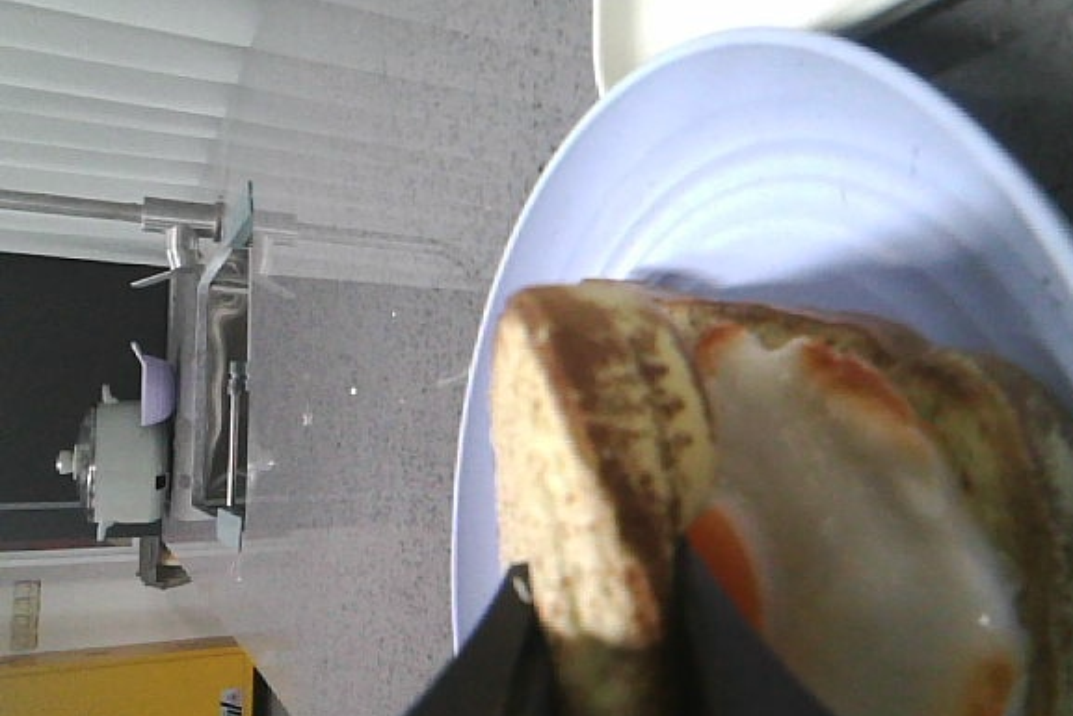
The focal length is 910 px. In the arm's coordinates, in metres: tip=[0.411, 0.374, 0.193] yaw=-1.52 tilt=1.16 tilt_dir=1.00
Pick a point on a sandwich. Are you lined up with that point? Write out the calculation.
Sandwich: at (889, 499)
Where the gripper would land if it went straight down: (991, 609)
Offset right in the image ≈ 0.019 m (as if seen from straight overhead; perspective puts the point's pixel left of the landing spot)
Offset up in the image ≈ 0.015 m
Image right, in the arm's axes = (cos(yaw), sin(yaw)) = (cos(-1.52), sin(-1.52)) = (0.051, -0.999)
Image up, in the arm's axes = (-sin(yaw), cos(yaw)) = (0.999, 0.051)
Move = offset right * image right + offset up * image up = 0.019 * (0.051, -0.999) + 0.015 * (0.999, 0.051) = (0.016, -0.018) m
Goal = tip + move = (0.411, 0.374) + (0.016, -0.018) = (0.427, 0.356) m
Length of the move = sqrt(0.016^2 + (-0.018)^2) = 0.024 m
Lined up (within 0.02 m)? 0.024 >= 0.02, so no
